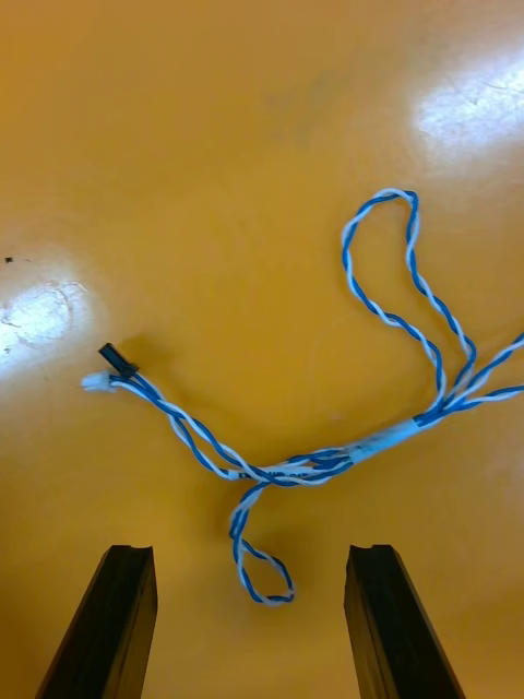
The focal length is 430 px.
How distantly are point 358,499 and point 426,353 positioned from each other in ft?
0.15

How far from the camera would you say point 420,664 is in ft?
0.23

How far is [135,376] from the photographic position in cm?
11.9

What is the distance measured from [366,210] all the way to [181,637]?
0.456 ft

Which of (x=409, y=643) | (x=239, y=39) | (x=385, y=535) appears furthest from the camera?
(x=385, y=535)

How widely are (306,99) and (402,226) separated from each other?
41 millimetres

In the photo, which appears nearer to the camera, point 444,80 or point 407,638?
point 407,638

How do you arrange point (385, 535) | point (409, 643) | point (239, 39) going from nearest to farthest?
point (409, 643) < point (239, 39) < point (385, 535)

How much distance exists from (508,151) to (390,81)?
0.04 m

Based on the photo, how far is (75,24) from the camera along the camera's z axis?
10.6 cm

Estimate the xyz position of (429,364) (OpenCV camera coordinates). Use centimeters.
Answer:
(4.9, 0.4, 12.0)

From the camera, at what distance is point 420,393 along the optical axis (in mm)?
121

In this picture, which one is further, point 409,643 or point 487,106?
point 487,106

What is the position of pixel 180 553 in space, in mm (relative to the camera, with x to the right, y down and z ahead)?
(-22, 62, 130)

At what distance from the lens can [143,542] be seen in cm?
12.9

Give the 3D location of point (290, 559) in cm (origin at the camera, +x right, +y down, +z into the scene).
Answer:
(1.2, 6.4, 13.0)

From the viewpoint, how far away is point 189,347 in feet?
0.39

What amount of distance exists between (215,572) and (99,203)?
11.2 cm

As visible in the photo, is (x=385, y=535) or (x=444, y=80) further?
(x=385, y=535)

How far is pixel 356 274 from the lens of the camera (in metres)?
0.12

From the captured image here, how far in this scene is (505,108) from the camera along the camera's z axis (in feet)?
0.36

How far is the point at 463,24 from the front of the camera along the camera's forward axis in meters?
0.11
